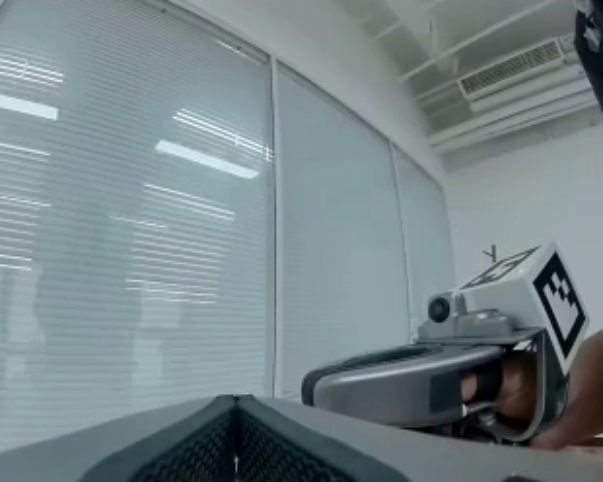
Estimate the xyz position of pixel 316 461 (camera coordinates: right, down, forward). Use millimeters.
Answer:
(6, 55, 64)

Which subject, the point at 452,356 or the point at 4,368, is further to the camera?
the point at 4,368

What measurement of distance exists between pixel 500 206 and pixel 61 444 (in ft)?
10.17

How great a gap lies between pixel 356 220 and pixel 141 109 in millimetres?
1081

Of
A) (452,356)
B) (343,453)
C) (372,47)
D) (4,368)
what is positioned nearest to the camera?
(343,453)

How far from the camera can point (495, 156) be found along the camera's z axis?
8.595ft

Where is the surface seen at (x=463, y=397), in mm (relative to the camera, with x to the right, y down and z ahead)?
(87, 78, 137)

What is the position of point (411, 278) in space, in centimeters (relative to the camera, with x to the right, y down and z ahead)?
(68.7, 23.0, 183.1)

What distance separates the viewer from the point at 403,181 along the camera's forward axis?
2027 millimetres

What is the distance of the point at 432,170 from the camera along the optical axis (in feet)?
8.39

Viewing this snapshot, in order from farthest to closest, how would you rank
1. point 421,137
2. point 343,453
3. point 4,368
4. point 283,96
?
1. point 421,137
2. point 283,96
3. point 4,368
4. point 343,453

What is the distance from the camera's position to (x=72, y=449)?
48 mm

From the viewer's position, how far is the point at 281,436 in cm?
7.4

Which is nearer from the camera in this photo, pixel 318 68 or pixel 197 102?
pixel 197 102

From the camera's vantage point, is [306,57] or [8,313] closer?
[8,313]

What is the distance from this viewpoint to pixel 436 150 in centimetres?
274.9

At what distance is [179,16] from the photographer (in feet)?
3.07

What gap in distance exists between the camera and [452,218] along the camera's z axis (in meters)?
2.71

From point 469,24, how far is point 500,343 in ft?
9.77

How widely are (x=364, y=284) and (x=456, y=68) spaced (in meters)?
2.32

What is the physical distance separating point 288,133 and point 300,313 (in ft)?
2.47

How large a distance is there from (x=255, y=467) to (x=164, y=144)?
0.90 m

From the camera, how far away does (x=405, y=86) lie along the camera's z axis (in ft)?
8.51
